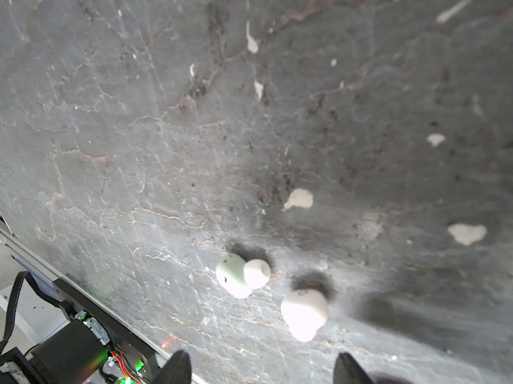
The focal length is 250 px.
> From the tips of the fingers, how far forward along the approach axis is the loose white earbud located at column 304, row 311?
roughly 1.7 cm
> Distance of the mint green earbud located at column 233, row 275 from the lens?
roughly 11.7 cm
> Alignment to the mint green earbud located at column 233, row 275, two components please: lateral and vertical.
1.2 cm to the left, 1.3 cm up
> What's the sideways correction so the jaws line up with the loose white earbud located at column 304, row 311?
1.8 cm to the right
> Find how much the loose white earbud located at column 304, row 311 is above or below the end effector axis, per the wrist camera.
0.7 cm up
